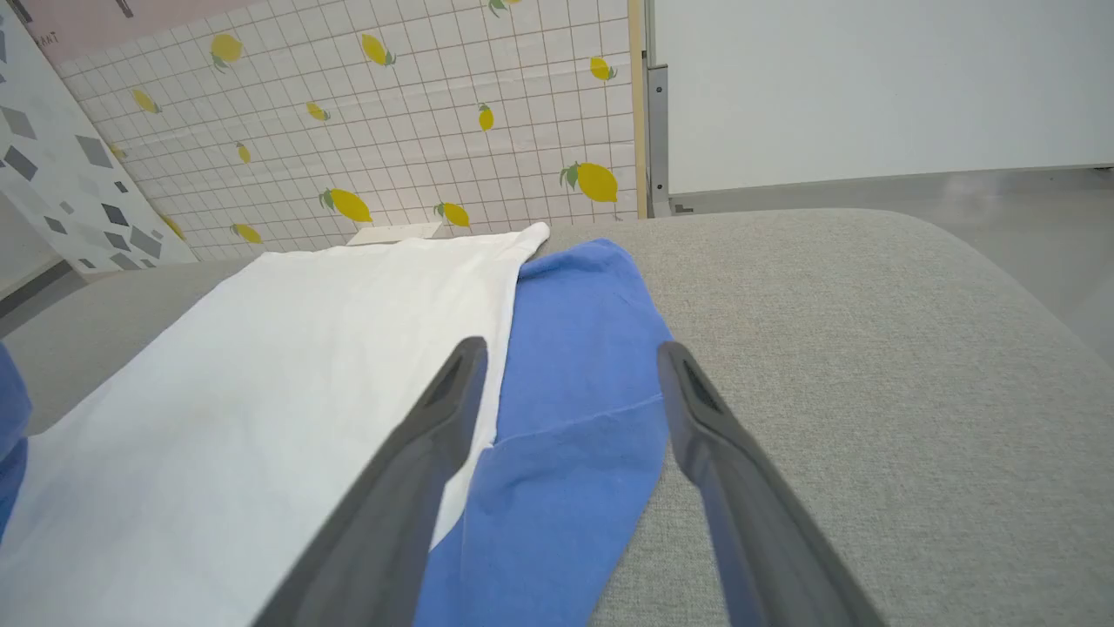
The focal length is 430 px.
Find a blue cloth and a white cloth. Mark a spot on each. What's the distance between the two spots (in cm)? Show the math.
Blue cloth: pixel (524, 560), depth ≈ 18.2 cm
White cloth: pixel (198, 464), depth ≈ 26.4 cm
Offset across the image ≈ 21.3 cm
Depth offset = 26.4 − 18.2 = 8.2 cm
Distance = √(offset across the image² + depth offset²) = √(21.3² + 8.2²) = 22.8 cm
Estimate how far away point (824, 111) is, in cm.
91.3
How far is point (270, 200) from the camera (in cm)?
106.1
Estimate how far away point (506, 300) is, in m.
0.335
